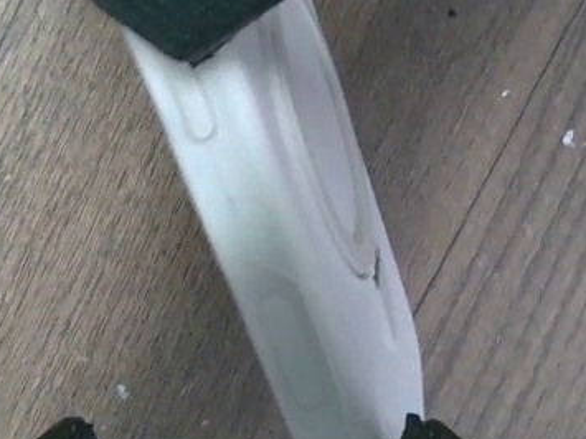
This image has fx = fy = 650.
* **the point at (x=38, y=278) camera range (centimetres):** 15.1
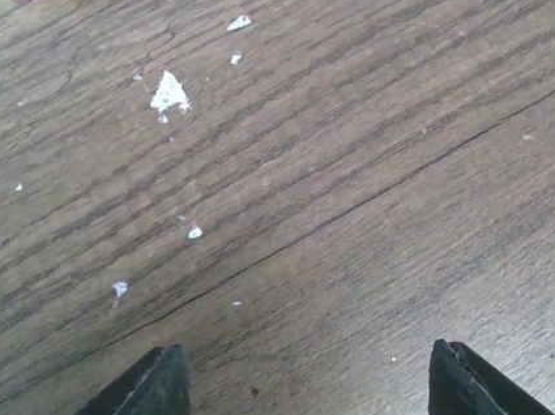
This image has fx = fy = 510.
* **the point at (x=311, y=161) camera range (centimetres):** 19.7
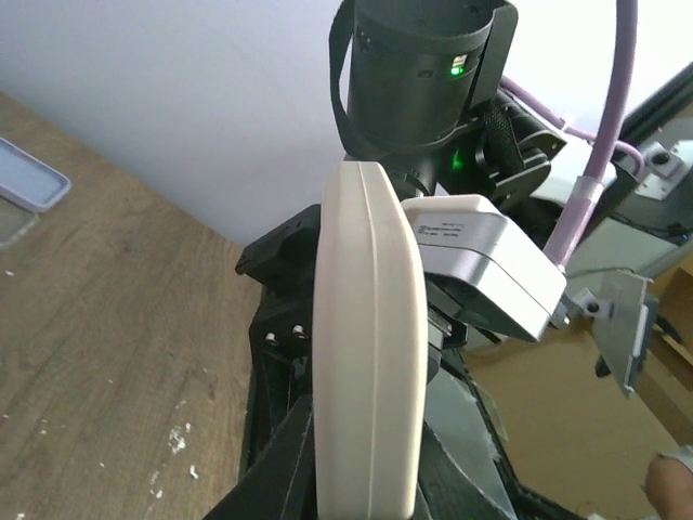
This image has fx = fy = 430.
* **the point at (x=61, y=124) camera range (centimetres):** 63.3
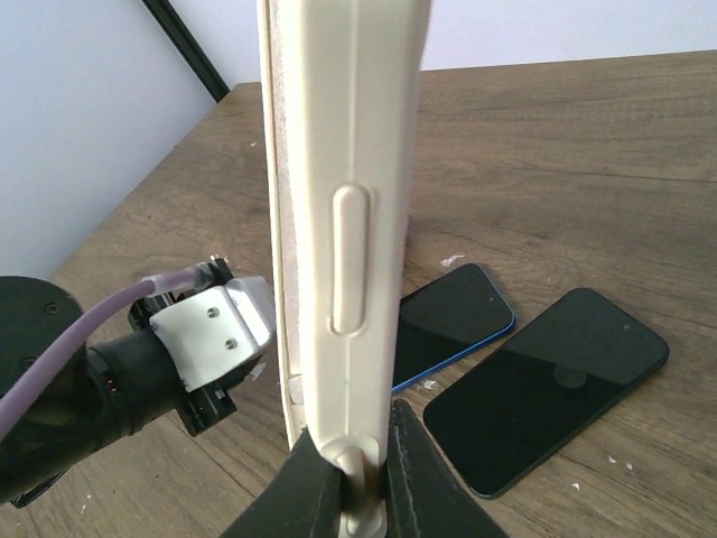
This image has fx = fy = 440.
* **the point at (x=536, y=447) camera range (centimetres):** 25.5
